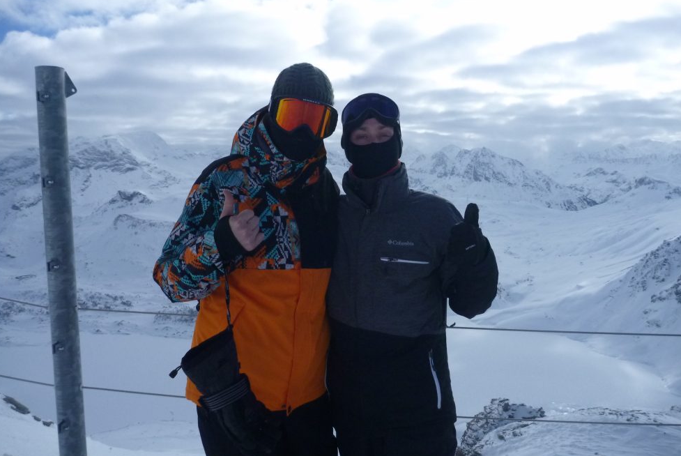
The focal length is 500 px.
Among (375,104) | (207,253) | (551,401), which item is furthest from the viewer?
(551,401)

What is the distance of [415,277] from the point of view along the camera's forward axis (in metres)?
2.26

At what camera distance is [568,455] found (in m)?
5.14

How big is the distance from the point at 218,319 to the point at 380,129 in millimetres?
1169

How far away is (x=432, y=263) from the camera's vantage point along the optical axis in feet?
7.43

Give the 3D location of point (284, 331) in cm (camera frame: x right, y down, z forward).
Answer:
(-25, 46, 221)

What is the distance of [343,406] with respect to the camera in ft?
7.68

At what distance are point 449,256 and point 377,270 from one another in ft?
1.10

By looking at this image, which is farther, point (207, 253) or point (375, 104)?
point (375, 104)

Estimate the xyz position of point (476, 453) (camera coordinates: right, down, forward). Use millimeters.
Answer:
(2029, 3364, 7484)

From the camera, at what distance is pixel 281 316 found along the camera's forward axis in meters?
2.19

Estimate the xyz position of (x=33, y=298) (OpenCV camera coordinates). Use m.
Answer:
(-43.32, 9.99, 70.92)

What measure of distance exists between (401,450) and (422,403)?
0.23m

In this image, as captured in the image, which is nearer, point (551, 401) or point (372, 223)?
point (372, 223)

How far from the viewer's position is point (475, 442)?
10.6m

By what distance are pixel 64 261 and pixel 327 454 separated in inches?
66.8

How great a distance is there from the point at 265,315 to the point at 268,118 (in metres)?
0.88

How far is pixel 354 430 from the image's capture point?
231 centimetres

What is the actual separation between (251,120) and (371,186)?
2.09ft

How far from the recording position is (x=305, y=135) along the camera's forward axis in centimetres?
224

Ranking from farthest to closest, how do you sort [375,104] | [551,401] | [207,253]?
[551,401] > [375,104] > [207,253]

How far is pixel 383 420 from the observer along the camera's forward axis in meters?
2.26
